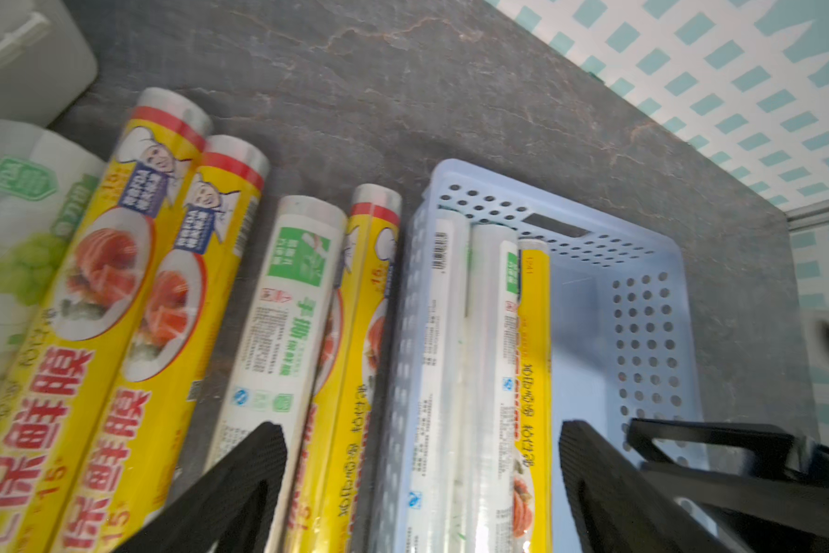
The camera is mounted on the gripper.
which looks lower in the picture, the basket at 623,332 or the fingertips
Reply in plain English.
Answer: In the picture, the fingertips appear lower than the basket at 623,332.
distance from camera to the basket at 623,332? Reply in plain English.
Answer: It's about 31.7 cm away.
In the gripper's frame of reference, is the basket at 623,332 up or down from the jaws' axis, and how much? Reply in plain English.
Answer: Go 11.2 cm down.
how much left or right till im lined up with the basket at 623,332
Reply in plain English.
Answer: My estimate is 20.9 cm right.
